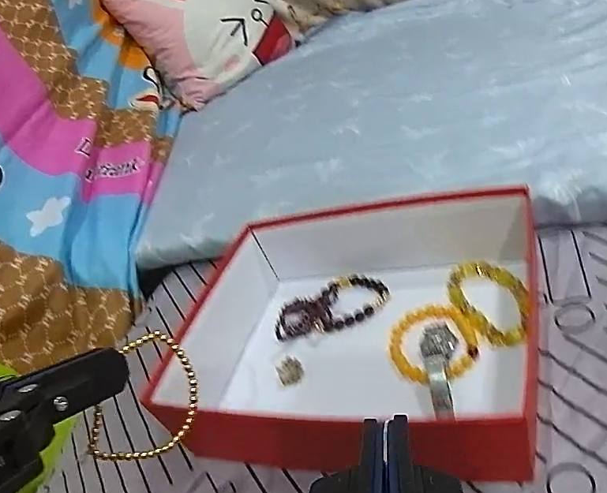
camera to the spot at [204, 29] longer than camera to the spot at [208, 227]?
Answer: Yes
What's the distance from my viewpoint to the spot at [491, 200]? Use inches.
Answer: 12.5 in
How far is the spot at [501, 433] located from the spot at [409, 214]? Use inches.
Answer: 7.6 in
